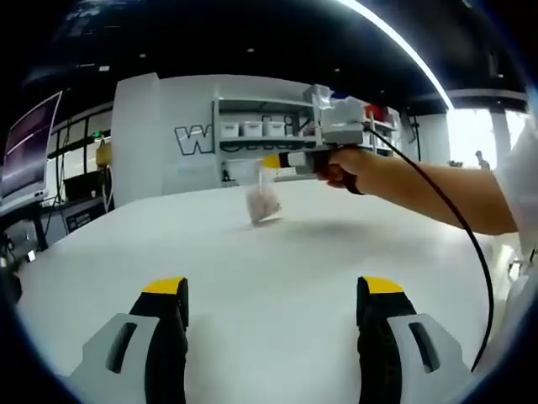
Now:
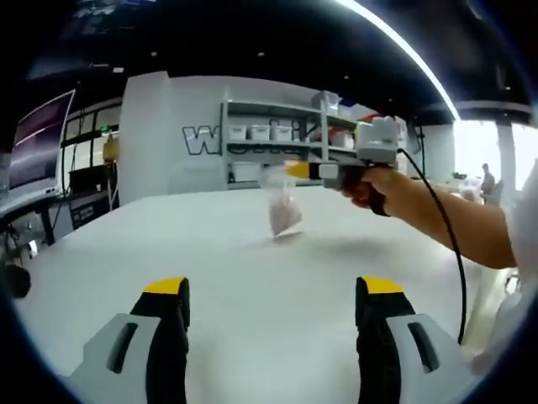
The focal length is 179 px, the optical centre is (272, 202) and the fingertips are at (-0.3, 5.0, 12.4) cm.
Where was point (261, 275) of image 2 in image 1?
[250, 267]
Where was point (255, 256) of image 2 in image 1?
[246, 247]
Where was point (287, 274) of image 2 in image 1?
[276, 264]
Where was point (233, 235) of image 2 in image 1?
[224, 229]
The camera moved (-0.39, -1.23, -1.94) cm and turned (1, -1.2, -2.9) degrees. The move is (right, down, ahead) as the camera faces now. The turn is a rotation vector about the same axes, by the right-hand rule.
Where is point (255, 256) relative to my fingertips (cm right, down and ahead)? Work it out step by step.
Same point in image 1: (246, 247)
Lens distortion: small
Without the rotation = (246, 247) rotated by (-1, 1.2, 2.9) degrees = (247, 249)
Disparity in x = 247 − 255 = -8 px, too small to triangulate
Depth by eye ≈ 25.9 cm
Right of the camera ≈ -2.4 cm
Down from the camera ≈ 8.1 cm
From the fingertips = (right, down, depth) − fingertips = (-2.4, 8.1, 25.9) − (-0.3, 5.0, 12.4) = (-2.1, 3.1, 13.5) cm
Between the fingers? no
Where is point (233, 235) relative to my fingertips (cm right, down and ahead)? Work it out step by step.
Same point in image 1: (224, 229)
Lens distortion: small
Without the rotation = (224, 229) rotated by (-1, 1.2, 2.9) degrees = (226, 230)
Disparity in x = 226 − 233 = -7 px, too small to triangulate
Depth by eye ≈ 34.7 cm
Right of the camera ≈ -7.7 cm
Down from the camera ≈ 6.6 cm
From the fingertips = (right, down, depth) − fingertips = (-7.7, 6.6, 34.7) − (-0.3, 5.0, 12.4) = (-7.4, 1.6, 22.3) cm
Between the fingers? no
